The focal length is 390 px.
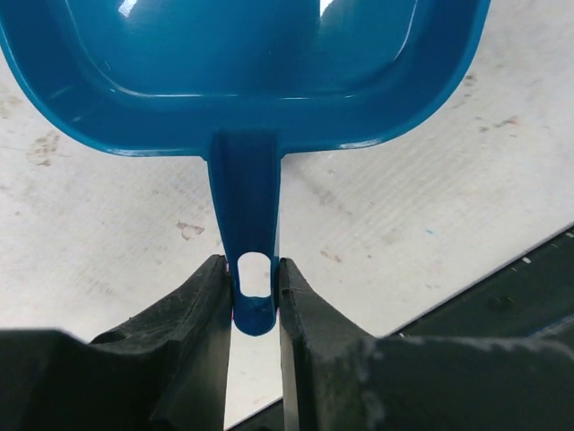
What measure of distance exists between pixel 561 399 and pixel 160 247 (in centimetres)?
20.3

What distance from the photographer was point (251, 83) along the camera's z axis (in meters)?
0.16

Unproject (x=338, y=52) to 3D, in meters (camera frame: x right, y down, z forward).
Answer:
(0.020, -0.064, 0.153)

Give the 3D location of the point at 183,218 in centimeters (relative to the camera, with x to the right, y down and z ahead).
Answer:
(-5.5, 0.2, 20.2)

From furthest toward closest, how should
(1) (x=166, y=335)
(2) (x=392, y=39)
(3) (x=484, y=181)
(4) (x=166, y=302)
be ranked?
(3) (x=484, y=181)
(2) (x=392, y=39)
(4) (x=166, y=302)
(1) (x=166, y=335)

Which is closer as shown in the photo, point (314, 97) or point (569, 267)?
point (314, 97)

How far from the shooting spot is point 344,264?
0.732 ft

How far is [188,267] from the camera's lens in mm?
221

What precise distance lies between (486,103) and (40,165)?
20.8cm

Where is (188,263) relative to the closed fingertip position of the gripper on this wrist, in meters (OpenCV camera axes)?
(-0.044, 0.009, 0.071)

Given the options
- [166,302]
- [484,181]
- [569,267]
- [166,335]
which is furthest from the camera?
[569,267]

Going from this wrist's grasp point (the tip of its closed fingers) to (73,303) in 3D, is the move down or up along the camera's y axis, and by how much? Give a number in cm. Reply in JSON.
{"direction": "down", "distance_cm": 3.6}

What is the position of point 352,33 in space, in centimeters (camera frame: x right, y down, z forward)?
(2.5, -6.9, 15.0)

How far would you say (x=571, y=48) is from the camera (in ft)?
0.53

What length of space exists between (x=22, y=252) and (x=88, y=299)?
0.05m

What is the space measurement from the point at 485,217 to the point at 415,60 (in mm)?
100

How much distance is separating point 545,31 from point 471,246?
0.354ft

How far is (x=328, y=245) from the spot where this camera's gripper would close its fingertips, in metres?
0.08

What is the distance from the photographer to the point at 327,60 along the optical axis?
0.507 feet

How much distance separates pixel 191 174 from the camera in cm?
18.8

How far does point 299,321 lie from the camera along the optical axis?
8.3cm

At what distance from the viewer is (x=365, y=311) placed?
24.6cm

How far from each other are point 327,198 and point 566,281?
0.510ft

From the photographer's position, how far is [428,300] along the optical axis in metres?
0.24

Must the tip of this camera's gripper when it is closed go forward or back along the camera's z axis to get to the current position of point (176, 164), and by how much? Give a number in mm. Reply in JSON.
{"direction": "forward", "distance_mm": 36}

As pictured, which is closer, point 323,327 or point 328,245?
point 323,327

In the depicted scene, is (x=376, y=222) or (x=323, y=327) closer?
(x=323, y=327)
